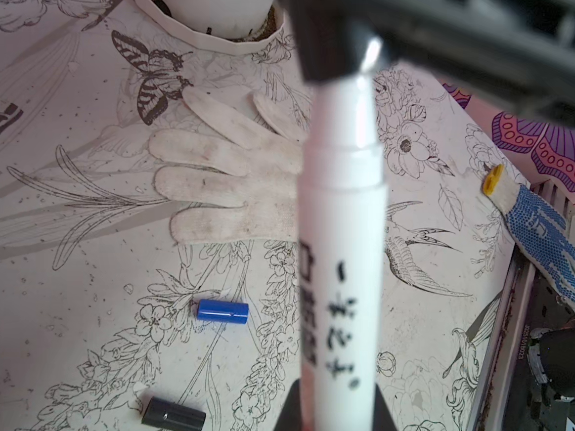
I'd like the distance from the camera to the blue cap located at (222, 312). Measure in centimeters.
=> around 24.3 centimeters
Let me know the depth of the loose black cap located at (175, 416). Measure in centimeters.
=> around 21.1 centimeters
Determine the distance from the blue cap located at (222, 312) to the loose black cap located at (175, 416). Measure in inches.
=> around 2.4 inches
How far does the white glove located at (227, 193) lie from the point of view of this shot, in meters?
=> around 0.282 meters
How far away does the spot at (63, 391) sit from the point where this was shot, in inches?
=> around 8.2 inches
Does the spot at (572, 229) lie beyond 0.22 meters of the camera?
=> yep
